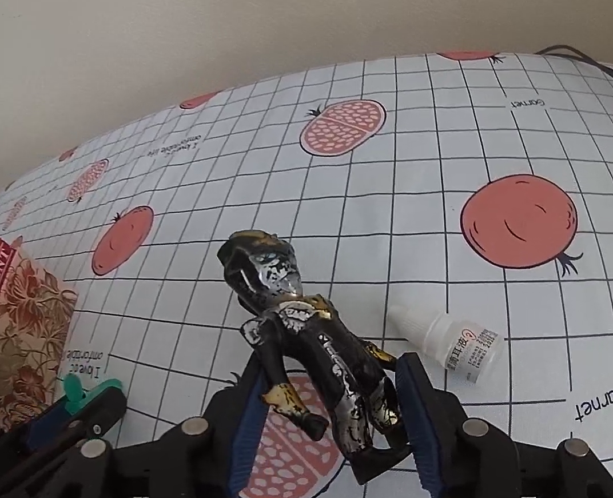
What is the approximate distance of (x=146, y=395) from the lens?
177 mm

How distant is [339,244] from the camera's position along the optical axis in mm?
193

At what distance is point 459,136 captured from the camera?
0.211 meters

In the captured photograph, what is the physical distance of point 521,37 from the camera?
0.929ft

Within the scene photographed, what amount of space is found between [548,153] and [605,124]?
0.073m

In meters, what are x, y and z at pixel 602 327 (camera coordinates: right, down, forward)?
(0.137, 0.035, 0.118)

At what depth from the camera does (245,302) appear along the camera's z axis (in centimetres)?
13.4

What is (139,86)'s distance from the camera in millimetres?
441

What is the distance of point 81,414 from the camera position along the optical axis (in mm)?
138

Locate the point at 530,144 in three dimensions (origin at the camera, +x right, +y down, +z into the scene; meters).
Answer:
(0.145, -0.071, 0.190)

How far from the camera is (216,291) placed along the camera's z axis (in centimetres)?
20.2

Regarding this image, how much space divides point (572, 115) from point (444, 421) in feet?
0.808

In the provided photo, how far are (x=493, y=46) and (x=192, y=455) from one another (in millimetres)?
431

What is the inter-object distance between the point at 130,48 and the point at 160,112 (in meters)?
0.125

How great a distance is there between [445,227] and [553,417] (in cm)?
11.0

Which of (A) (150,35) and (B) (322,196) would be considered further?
(A) (150,35)

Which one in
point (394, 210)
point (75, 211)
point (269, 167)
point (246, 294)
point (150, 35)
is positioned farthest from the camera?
point (150, 35)

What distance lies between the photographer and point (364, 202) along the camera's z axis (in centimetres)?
20.4

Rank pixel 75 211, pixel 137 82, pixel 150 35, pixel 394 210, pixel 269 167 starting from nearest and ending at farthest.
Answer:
pixel 394 210
pixel 269 167
pixel 75 211
pixel 150 35
pixel 137 82

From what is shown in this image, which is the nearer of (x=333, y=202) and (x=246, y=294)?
(x=246, y=294)

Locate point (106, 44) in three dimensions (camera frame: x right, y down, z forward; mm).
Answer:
(-289, -293, 381)

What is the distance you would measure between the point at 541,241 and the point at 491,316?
2.06 inches
